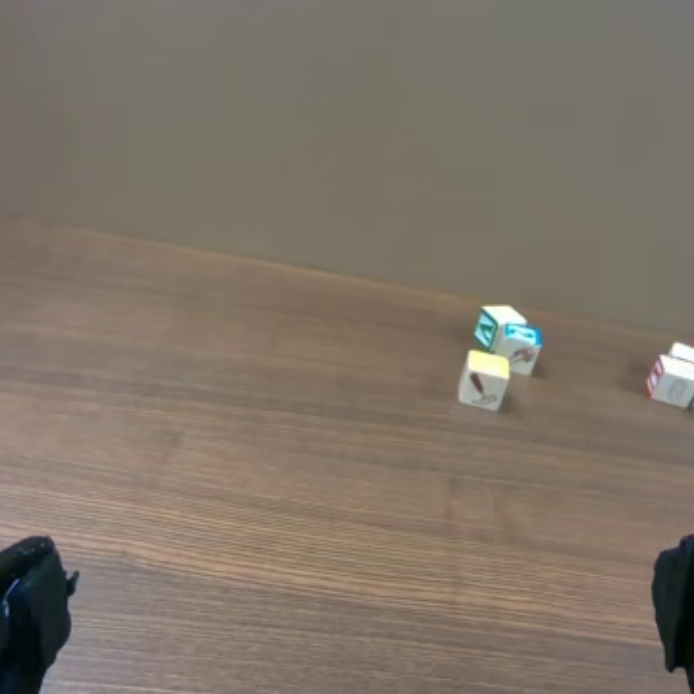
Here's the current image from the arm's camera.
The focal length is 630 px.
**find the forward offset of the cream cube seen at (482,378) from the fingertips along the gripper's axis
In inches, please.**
12.9 inches

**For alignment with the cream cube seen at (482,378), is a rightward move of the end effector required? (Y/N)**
Y

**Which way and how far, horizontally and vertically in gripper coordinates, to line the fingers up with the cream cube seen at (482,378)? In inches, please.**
right by 3.2 inches, then down by 5.8 inches

